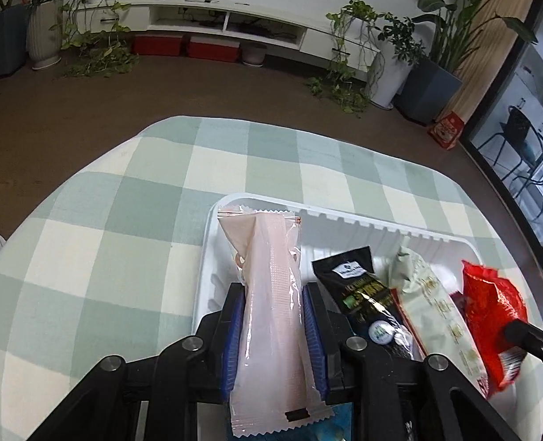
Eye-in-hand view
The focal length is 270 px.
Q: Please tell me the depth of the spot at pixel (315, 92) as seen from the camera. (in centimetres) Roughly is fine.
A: 161 cm
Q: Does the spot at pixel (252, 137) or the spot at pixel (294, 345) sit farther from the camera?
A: the spot at pixel (252, 137)
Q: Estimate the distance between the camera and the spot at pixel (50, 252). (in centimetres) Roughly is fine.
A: 15 cm
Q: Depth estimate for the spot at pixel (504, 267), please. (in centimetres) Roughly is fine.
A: 29 cm
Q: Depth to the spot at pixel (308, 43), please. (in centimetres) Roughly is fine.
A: 145 cm
